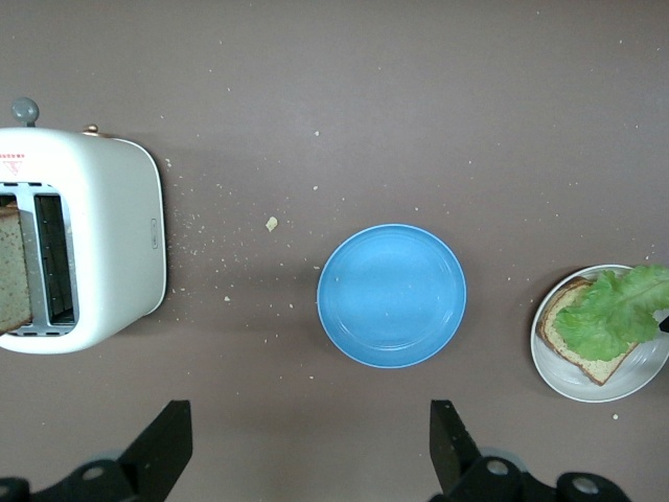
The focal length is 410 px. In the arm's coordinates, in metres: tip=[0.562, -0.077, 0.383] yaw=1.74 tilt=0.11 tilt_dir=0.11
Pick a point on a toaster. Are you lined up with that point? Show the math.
Toaster: pixel (85, 190)
Where the gripper would land: (331, 245)
Offset right in the picture ≈ -0.225 m
Offset up in the picture ≈ 0.085 m
Picture right, in the arm's axes = (cos(yaw), sin(yaw)) = (cos(1.74), sin(1.74)) = (-0.168, 0.986)
Picture up, in the arm's axes = (-sin(yaw), cos(yaw)) = (-0.986, -0.168)
Move = offset right × picture right + offset up × picture up = -0.225 × (-0.168, 0.986) + 0.085 × (-0.986, -0.168) = (-0.046, -0.236) m
Target = tip + move = (0.562, -0.077) + (-0.046, -0.236) = (0.516, -0.313) m
Distance to move = √((-0.046)² + (-0.236)²) = 0.240 m
Lined up (within 0.02 m)? 0.240 ≥ 0.02, so no
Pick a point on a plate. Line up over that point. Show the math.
Plate: pixel (391, 297)
Where the gripper would land: (331, 245)
Offset right in the picture ≈ 0.080 m
Offset up in the picture ≈ -0.072 m
Picture right, in the arm's axes = (cos(yaw), sin(yaw)) = (cos(1.74), sin(1.74)) = (-0.168, 0.986)
Picture up, in the arm's axes = (-sin(yaw), cos(yaw)) = (-0.986, -0.168)
Move = offset right × picture right + offset up × picture up = 0.080 × (-0.168, 0.986) + (-0.072) × (-0.986, -0.168) = (0.058, 0.091) m
Target = tip + move = (0.562, -0.077) + (0.058, 0.091) = (0.620, 0.014) m
Distance to move = √(0.058² + 0.091²) = 0.108 m
Lined up already (within 0.02 m)? 0.108 ≥ 0.02, so no
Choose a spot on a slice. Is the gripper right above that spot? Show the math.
Slice: pixel (15, 297)
Where the gripper would land: (331, 245)
Offset right in the picture ≈ -0.290 m
Offset up in the picture ≈ -0.010 m
Picture right, in the arm's axes = (cos(yaw), sin(yaw)) = (cos(1.74), sin(1.74)) = (-0.168, 0.986)
Picture up, in the arm's axes = (-sin(yaw), cos(yaw)) = (-0.986, -0.168)
Move = offset right × picture right + offset up × picture up = -0.290 × (-0.168, 0.986) + (-0.010) × (-0.986, -0.168) = (0.059, -0.284) m
Target = tip + move = (0.562, -0.077) + (0.059, -0.284) = (0.621, -0.361) m
Distance to move = √(0.059² + (-0.284)²) = 0.290 m
Lined up (within 0.02 m)? 0.290 ≥ 0.02, so no
